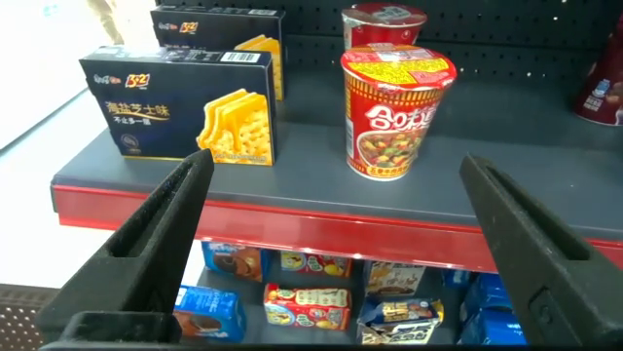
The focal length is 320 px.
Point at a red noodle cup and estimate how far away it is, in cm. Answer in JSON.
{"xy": [401, 76], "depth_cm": 23.4}
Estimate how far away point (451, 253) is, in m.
0.268
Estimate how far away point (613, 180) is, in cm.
30.7
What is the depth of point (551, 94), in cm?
43.1
